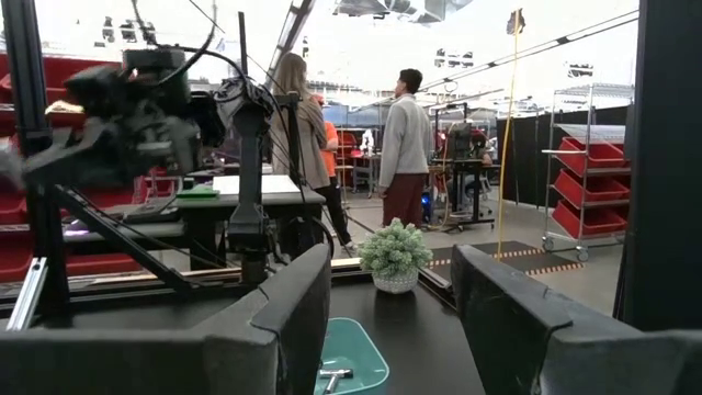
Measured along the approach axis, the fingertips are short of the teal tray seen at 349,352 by 27.7 centimetres.
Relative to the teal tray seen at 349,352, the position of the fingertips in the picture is higher.
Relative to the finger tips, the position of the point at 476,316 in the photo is lower.
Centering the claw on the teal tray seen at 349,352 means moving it 1.9 centimetres to the left and 30.5 centimetres down.
